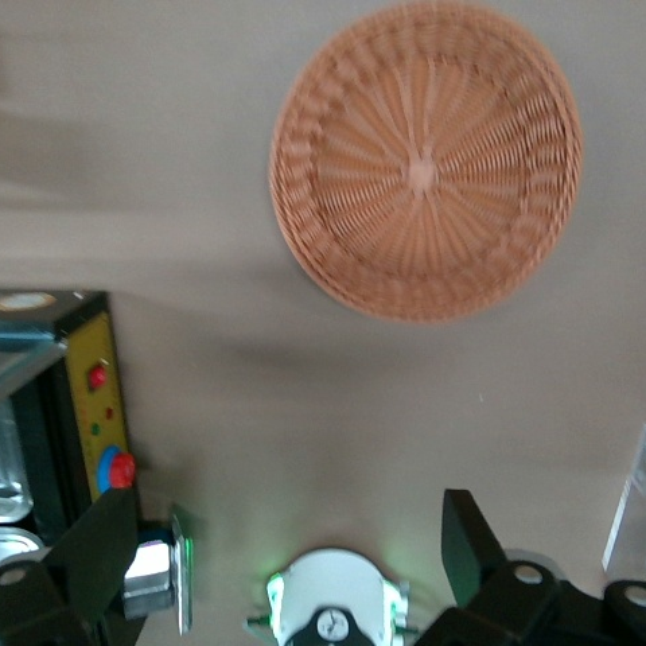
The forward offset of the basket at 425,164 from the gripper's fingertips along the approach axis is 0.402m.
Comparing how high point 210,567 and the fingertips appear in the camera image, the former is lower.
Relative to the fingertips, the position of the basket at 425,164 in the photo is higher.
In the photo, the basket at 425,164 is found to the right of the gripper.
